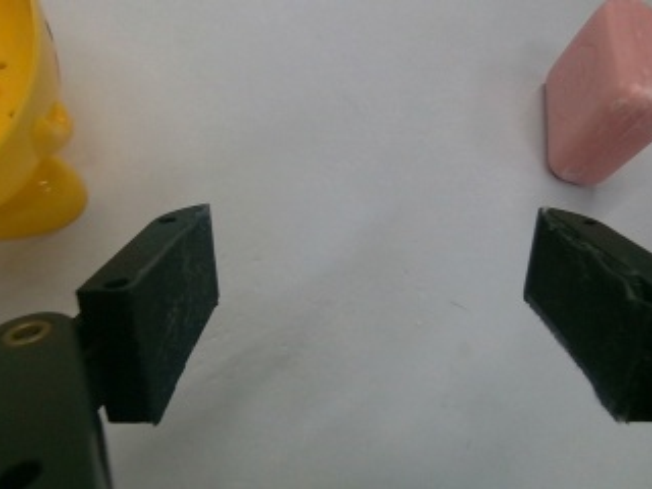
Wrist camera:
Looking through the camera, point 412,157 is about 20.0 centimetres away.
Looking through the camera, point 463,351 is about 15.8 centimetres away.
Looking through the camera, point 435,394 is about 14.9 centimetres away.
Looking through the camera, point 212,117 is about 19.2 centimetres away.
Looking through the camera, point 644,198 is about 21.3 centimetres away.
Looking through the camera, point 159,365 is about 8.1 centimetres away.
